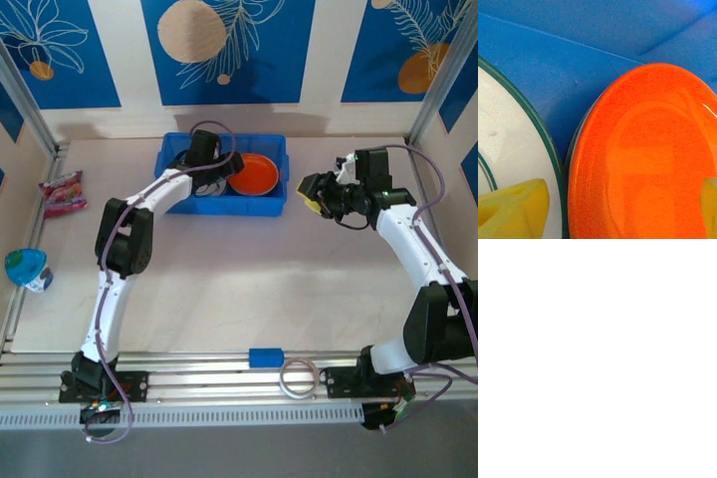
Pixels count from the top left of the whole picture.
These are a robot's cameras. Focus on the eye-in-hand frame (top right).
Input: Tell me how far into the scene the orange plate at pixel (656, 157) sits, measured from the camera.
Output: about 15.6 centimeters
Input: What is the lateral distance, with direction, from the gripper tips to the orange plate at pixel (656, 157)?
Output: right by 2.2 centimeters
